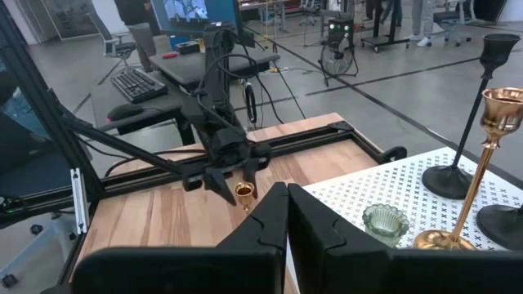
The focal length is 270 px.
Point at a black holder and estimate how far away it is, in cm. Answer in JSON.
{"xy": [445, 180], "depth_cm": 37.5}
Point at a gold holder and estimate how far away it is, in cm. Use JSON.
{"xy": [243, 190], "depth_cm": 43.8}
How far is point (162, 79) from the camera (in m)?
1.275
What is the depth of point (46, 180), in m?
1.450
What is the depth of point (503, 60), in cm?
28.3
